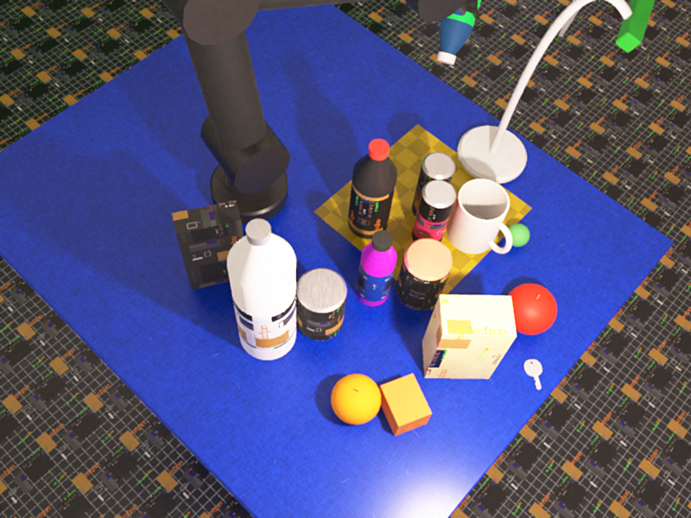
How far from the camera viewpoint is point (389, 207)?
1.180m

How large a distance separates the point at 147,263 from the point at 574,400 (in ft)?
4.571

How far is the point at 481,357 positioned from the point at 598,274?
1.031ft

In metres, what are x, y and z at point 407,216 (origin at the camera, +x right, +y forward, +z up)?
(0.107, 1.266, 0.074)

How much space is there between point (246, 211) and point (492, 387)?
0.487 m

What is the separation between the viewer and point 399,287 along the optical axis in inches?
45.72

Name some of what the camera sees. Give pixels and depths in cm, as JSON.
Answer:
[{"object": "box", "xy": [467, 336], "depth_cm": 98.2}, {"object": "key", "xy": [533, 370], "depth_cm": 113.3}]

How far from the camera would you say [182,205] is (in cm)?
125.3

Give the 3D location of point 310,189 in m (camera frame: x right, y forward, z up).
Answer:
(-0.062, 1.283, 0.123)

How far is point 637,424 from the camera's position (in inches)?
81.43

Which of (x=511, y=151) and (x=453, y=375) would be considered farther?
(x=511, y=151)

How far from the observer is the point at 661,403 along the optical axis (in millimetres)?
2103

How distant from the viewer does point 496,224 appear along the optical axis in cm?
116.5

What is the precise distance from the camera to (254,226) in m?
0.874

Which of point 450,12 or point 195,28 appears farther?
point 450,12

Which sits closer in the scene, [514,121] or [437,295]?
[437,295]

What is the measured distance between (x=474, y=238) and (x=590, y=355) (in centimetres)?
114.7

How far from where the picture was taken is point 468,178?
131.4 centimetres
